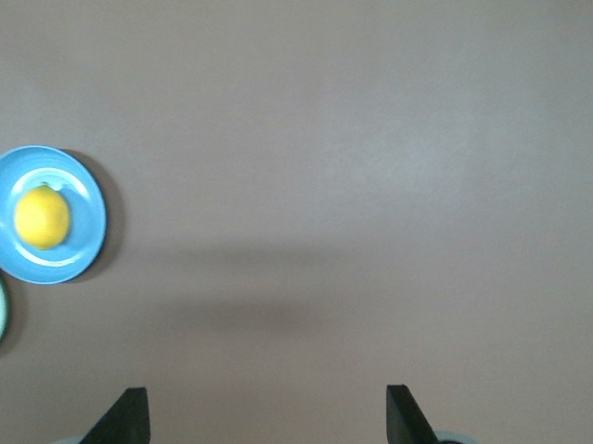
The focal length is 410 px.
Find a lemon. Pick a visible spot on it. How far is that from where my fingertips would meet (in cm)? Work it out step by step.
Where the fingertips would meet: pixel (268, 391), depth ≈ 16.4 cm
Lemon: pixel (43, 211), depth ≈ 53.4 cm
Forward = object depth − fingertip depth = 53.4 − 16.4 = 37.0 cm
Right of the fingertips ≈ -32.4 cm
Down from the fingertips ≈ -10.3 cm
Total distance = √(forward² + right² + down²) = √(37.0² + (-32.4)² + (-10.3)²) = 50.2 cm
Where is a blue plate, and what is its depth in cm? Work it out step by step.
Pixel: (26, 168)
Opposite edges: (25, 146), (55, 282)
Size in pixels = √((55 − 25)² + (282 − 146)²) = 139 px
Actual size ≈ 19.6 cm
Depth = focal length × actual size ÷ size in pixels = 410 × 19.6 ÷ 139 = 57.8 cm
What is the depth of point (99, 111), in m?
0.568
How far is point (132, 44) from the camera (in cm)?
55.2
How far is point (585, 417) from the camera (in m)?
0.541
